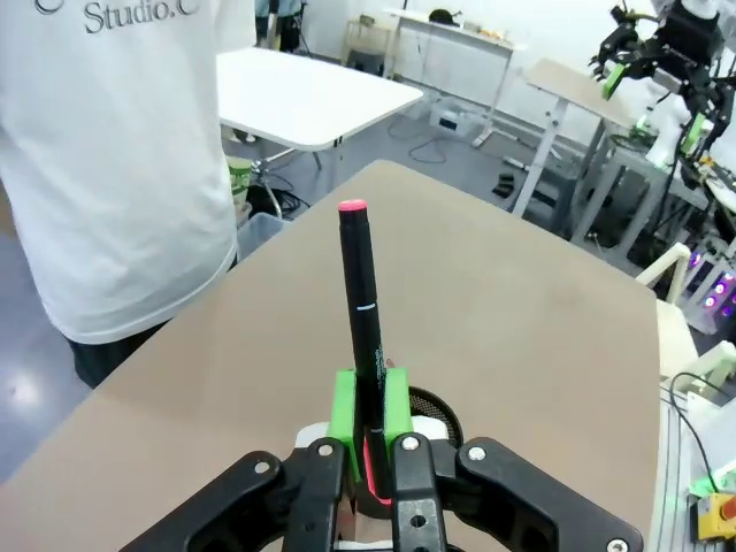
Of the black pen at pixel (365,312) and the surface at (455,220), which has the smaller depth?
the black pen at pixel (365,312)
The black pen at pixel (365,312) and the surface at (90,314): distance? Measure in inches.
19.4 inches
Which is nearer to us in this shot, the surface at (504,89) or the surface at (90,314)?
the surface at (90,314)
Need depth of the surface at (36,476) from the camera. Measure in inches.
10.8 inches
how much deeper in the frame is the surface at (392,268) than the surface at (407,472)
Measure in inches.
18.7 inches
